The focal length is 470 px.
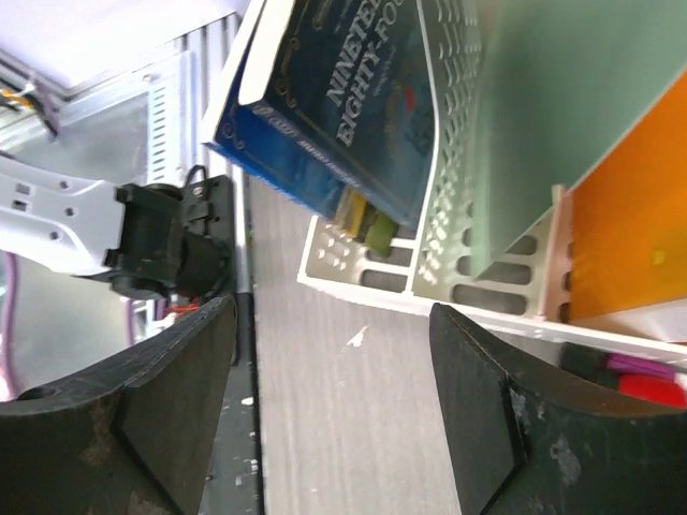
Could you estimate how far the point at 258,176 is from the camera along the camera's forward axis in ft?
0.885

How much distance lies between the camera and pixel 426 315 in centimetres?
38.3

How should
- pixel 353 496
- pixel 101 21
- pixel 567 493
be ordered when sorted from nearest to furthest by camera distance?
pixel 567 493 → pixel 353 496 → pixel 101 21

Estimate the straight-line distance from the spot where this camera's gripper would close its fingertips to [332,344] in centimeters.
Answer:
26.8

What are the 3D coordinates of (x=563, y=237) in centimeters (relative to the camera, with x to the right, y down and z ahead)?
(16.7, -1.5, 35.4)

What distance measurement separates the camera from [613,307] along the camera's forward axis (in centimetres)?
27.3

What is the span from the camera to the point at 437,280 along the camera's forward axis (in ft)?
1.226

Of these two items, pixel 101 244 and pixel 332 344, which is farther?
pixel 332 344

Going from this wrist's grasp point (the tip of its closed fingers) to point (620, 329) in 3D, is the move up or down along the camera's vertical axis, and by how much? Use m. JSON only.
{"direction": "down", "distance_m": 0.026}

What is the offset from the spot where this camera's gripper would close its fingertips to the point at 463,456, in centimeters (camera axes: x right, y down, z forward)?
(3.3, 3.1, -3.8)

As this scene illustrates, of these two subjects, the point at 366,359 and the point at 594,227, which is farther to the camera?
the point at 366,359

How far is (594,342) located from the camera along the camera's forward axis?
0.949 ft

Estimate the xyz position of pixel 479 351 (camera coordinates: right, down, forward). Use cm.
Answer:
(2.9, 2.0, 10.1)

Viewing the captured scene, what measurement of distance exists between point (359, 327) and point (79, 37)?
1.636 feet

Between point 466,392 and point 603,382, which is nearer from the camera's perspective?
point 466,392

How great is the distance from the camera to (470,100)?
0.347 metres

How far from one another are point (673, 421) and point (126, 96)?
673 mm

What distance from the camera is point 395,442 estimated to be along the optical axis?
37.1 centimetres

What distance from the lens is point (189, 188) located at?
0.504m

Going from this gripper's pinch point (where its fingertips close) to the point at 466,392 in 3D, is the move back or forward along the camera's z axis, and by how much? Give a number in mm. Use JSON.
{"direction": "back", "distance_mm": 41}

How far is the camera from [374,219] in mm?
376

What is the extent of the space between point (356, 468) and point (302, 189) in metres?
0.233

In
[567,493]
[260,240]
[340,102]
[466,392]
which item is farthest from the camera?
[260,240]

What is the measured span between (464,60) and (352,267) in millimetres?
189

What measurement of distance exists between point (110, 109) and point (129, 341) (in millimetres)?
315

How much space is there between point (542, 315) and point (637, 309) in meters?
0.106

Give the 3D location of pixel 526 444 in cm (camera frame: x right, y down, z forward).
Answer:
(3.0, 3.0, 7.5)
